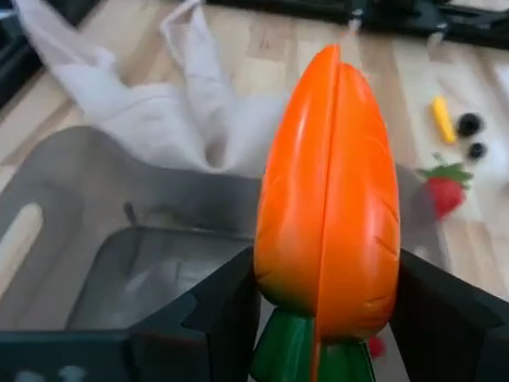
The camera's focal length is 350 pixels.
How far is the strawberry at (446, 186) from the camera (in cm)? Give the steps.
Real size ≈ 3.3 cm
Endpoints: (432, 169), (460, 203)
Size in the image = sqrt((460 - 432)^2 + (203 - 169)^2) = 44 px
Depth = focal length * real size / size in the image = 350 * 3.3 / 44 = 26.2 cm
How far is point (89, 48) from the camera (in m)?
0.31
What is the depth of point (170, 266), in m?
0.22
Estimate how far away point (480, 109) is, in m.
0.38
